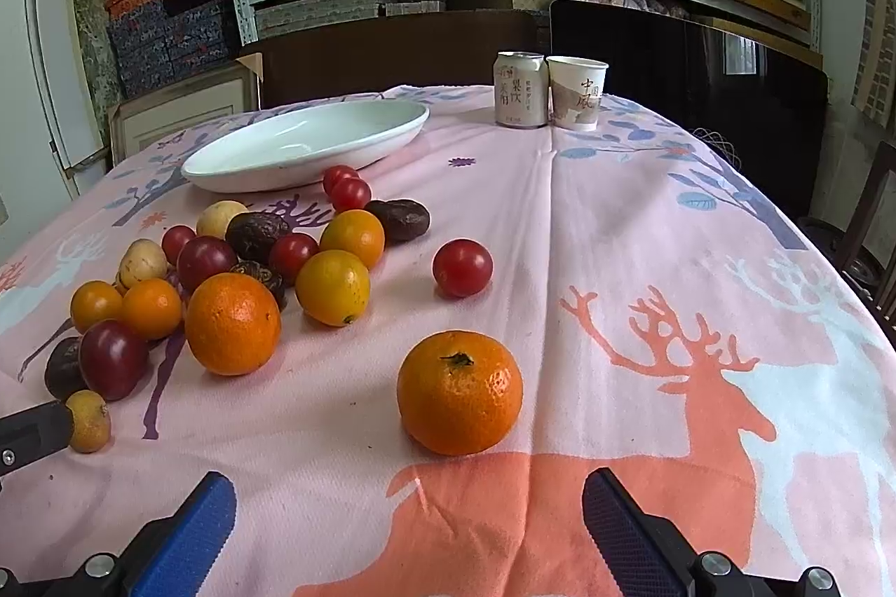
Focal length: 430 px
Q1. Would the lone orange seen at (459, 393) take up less of the picture if it were relocated to the paper cup's position?
A. yes B. no
A1. A.

Q2. Relative to the lone orange seen at (459, 393), does the paper cup belong to the foreground or the background of the shot?
A. the foreground B. the background
A2. B.

